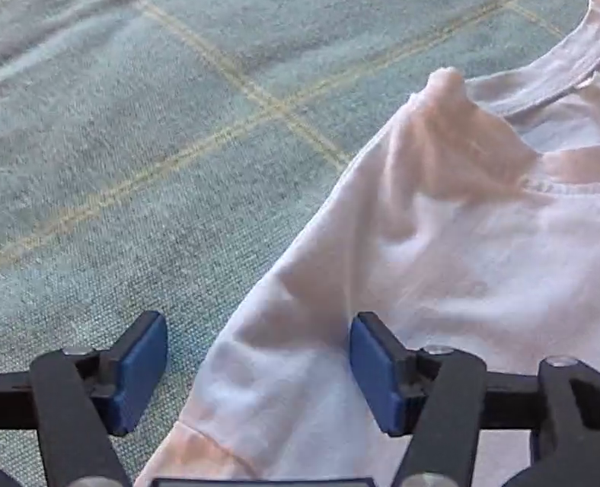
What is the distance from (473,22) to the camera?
26.4 cm

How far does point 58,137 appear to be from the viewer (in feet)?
0.660

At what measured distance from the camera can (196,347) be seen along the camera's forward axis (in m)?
0.163

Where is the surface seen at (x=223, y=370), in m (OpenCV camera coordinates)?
(-0.020, 0.034, 0.145)

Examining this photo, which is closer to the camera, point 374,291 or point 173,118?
point 374,291

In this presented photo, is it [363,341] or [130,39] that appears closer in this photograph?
[363,341]

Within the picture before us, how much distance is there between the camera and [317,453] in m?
0.139

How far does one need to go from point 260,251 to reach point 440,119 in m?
0.075

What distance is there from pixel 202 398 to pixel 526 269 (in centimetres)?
11.1

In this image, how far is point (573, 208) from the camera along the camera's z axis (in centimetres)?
19.3

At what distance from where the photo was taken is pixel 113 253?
17.8 centimetres

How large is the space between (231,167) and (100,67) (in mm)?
80

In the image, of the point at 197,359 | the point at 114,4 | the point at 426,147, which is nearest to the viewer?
the point at 197,359

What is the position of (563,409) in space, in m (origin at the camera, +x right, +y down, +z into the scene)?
(0.042, 0.027, 0.080)

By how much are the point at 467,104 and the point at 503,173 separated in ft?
0.089

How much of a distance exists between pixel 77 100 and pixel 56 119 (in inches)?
0.49

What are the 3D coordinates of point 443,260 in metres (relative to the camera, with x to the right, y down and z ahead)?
(0.045, 0.006, 0.173)

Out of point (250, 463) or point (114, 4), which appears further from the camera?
point (114, 4)

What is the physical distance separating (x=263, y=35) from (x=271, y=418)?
17.0 centimetres

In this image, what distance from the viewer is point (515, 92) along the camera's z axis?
23.2 cm

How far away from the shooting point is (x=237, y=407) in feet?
0.460

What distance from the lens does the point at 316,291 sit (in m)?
0.158

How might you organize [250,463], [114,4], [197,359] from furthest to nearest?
[114,4], [197,359], [250,463]
